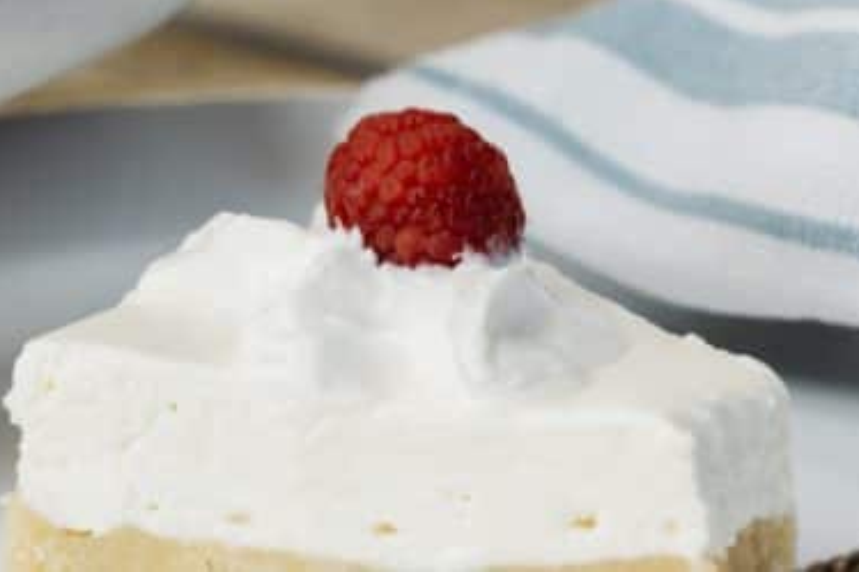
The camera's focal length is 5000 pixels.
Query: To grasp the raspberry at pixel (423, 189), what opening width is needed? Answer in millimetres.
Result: Around 21 mm, I'd say.
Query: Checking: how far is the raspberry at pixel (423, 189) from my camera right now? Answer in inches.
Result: Estimated at 20.4 in.
